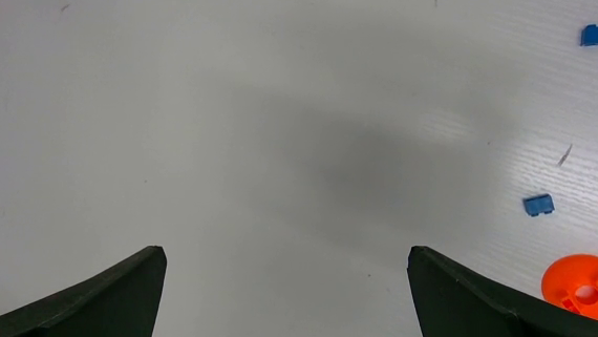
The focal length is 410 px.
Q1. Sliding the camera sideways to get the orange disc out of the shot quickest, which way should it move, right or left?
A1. left

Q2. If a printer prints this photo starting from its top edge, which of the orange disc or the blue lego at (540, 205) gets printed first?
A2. the blue lego

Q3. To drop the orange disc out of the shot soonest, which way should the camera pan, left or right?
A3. left

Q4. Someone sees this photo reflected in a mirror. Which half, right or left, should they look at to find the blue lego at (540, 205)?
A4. left

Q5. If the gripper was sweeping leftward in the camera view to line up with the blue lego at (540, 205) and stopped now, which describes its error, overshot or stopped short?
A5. overshot

